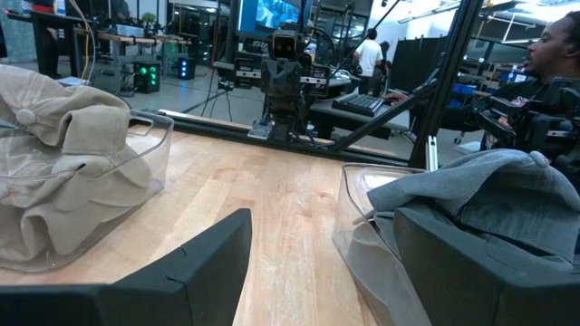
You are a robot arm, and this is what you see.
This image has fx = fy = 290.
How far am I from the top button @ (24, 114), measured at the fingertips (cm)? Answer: The fingertips are 36.8cm from the top button @ (24, 114).
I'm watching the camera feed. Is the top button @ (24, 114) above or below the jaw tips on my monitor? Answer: The top button @ (24, 114) appears above the jaw tips in the shot.
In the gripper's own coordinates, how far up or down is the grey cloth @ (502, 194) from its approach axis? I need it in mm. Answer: The TCP, moving up or down in the gripper frame to center on the grey cloth @ (502, 194), needs to go 69mm down.
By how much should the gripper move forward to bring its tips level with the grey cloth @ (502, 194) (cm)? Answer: Around 16.5cm to go.
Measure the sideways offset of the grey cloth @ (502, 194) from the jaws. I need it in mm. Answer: Should be 197mm right.
